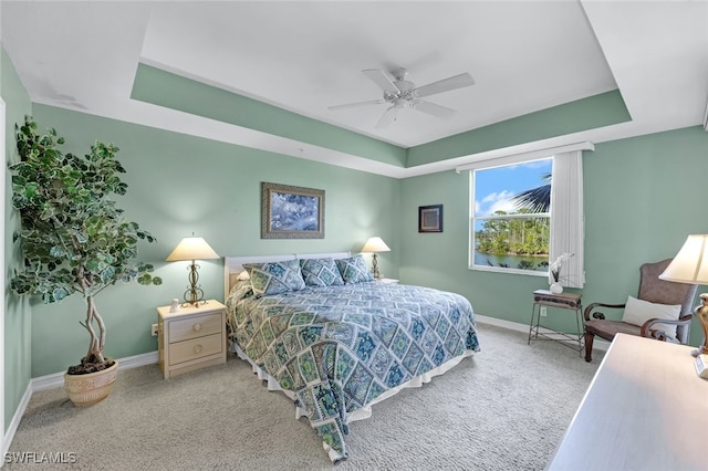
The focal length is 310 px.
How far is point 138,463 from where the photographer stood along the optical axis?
1.76 m

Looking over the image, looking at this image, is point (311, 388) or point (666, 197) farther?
point (666, 197)

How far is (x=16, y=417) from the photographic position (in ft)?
6.72

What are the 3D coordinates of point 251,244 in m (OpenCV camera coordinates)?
(-1.29, 0.12, 3.85)

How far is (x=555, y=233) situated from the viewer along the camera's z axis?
382 cm

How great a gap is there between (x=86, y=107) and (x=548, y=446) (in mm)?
4387

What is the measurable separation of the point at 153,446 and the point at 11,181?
1.97 m

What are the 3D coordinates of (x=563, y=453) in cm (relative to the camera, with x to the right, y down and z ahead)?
(54, 57, 79)

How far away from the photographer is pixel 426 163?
4691 millimetres

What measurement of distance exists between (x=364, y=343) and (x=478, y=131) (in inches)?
128

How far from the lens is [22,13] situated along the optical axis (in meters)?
1.60

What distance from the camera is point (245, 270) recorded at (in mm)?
3631

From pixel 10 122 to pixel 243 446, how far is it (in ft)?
8.49

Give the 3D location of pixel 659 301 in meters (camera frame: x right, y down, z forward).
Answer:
(3.03, 0.65, 3.03)

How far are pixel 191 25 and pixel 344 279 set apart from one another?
2884 millimetres

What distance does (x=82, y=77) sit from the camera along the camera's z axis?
222cm

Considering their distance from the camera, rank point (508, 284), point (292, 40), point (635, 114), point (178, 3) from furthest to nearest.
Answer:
point (508, 284) → point (635, 114) → point (292, 40) → point (178, 3)

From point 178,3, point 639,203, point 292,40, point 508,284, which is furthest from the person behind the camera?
point 508,284

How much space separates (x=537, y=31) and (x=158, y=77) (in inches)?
119

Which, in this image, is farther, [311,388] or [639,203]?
[639,203]

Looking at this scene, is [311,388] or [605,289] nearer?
[311,388]

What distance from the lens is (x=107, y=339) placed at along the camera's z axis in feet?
9.48

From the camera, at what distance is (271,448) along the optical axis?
189 cm
